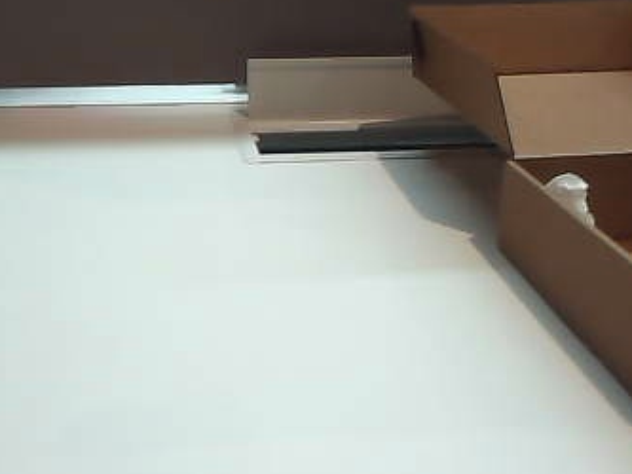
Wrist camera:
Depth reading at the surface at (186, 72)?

about 76.3 centimeters

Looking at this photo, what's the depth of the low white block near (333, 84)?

about 75.5 centimeters

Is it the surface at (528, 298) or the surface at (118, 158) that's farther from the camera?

the surface at (118, 158)

